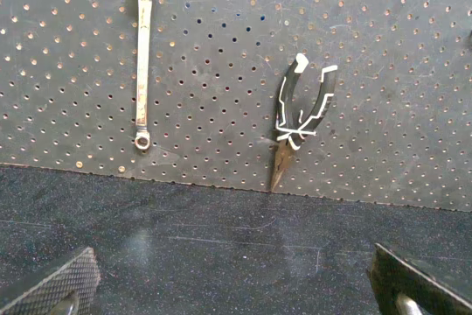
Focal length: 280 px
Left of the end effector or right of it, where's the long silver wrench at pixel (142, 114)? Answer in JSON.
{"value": "left"}

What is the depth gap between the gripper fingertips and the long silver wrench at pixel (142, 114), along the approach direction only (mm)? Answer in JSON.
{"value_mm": 237}

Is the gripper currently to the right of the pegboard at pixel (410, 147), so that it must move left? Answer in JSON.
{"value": false}

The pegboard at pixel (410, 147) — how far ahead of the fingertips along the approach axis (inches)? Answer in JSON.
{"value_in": 10.9}

